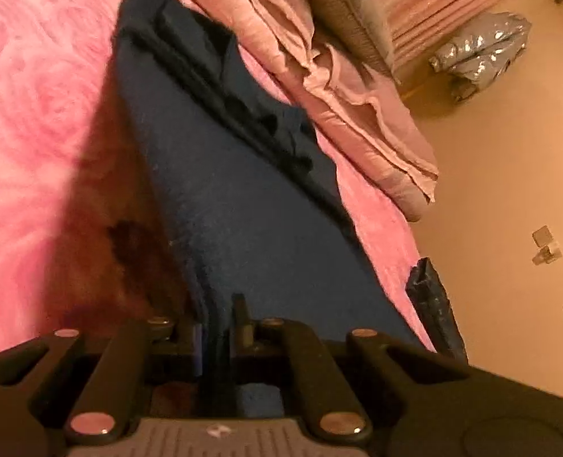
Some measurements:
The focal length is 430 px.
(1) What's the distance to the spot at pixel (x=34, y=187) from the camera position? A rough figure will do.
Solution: Around 21 cm.
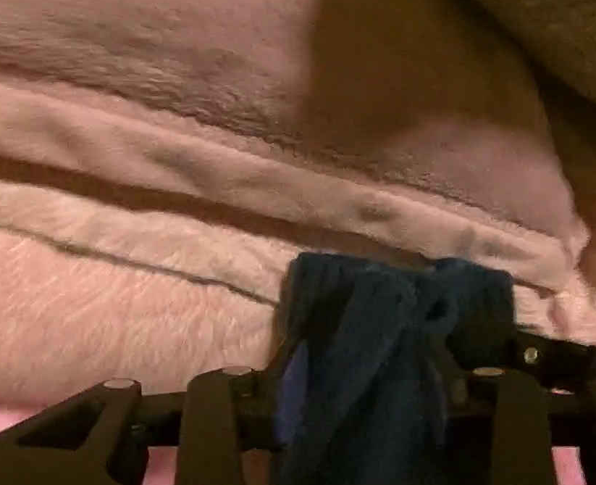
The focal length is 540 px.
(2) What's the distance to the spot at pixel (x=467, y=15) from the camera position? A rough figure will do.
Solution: Around 20 cm.
